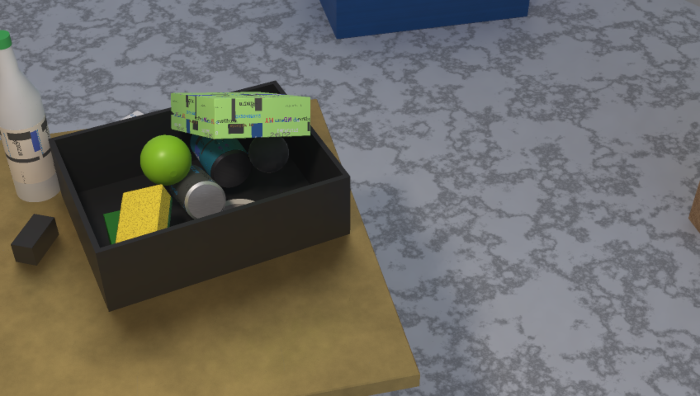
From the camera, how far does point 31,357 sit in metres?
1.378

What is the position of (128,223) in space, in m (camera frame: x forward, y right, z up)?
(1.466, -0.335, -0.038)

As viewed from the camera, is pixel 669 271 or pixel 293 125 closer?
pixel 293 125

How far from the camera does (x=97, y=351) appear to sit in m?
1.388

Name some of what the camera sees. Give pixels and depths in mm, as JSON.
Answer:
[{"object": "box", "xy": [240, 115], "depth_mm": 1461}, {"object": "block", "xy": [35, 239], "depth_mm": 1511}]

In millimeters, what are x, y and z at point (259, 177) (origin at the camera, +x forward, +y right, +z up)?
(1687, -157, 35)

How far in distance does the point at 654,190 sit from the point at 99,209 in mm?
1627

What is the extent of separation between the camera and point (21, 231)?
152.6cm

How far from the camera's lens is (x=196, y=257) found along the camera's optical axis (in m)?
1.460

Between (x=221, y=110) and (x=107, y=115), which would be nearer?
(x=221, y=110)

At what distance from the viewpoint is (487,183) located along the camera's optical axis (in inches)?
105.53

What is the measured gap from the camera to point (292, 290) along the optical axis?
4.862 ft

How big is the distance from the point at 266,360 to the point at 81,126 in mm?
1704

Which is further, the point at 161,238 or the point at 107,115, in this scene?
the point at 107,115

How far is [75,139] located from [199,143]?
0.658ft

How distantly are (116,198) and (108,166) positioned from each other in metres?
0.057

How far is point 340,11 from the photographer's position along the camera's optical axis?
319.4 cm

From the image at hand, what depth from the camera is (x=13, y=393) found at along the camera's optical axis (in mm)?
1329
